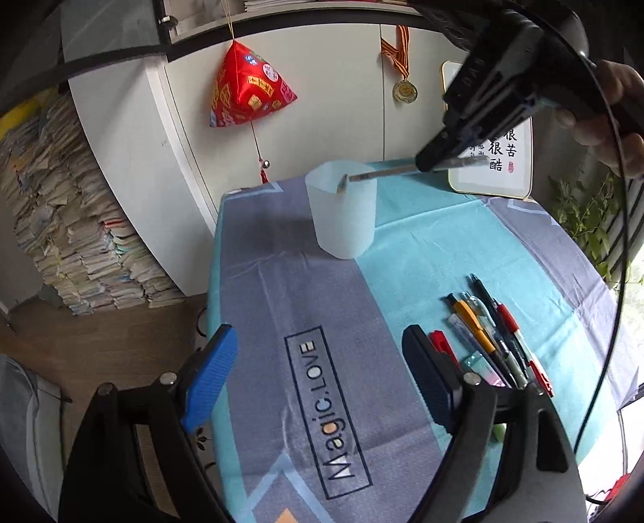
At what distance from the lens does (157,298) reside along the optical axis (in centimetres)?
90.3

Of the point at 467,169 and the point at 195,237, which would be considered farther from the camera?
the point at 195,237

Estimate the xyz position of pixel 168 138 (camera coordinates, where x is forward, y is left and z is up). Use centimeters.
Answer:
(43.6, 35.7, 28.6)

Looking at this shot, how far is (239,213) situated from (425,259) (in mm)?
288

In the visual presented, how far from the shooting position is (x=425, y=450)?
0.482 ft

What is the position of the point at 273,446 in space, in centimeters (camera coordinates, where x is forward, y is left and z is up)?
(16.3, 4.2, -15.4)

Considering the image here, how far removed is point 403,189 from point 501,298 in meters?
0.23

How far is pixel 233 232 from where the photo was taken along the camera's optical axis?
1.148 ft

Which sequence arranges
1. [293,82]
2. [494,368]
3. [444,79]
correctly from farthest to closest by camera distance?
[293,82] → [444,79] → [494,368]

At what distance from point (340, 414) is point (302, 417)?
3.2cm

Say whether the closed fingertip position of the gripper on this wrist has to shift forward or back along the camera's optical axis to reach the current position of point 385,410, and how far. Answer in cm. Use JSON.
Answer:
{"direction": "forward", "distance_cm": 4.7}

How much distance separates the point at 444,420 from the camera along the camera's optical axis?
63 mm

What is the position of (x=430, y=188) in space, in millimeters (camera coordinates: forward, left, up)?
(380, -182, 127)

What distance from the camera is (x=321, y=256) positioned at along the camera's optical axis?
0.30m

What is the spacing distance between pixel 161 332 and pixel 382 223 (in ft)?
3.15

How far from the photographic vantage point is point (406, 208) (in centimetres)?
34.8

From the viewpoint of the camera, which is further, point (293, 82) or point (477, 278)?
point (293, 82)

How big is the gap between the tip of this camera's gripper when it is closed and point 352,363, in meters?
0.10

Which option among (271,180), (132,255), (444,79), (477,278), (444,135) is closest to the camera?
(444,135)

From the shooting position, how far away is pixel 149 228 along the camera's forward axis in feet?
1.94

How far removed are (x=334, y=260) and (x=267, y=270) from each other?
0.269 ft

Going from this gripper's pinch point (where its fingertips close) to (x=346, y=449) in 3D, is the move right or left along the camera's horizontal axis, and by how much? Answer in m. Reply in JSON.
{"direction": "right", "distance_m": 0.019}

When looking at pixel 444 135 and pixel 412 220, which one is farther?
pixel 412 220

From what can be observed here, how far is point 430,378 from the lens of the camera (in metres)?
0.08

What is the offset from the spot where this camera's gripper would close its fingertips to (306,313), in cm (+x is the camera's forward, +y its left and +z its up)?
(12.0, 1.7, -1.8)

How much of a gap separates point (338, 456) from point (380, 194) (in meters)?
0.35

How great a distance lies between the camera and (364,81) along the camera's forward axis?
0.49 meters
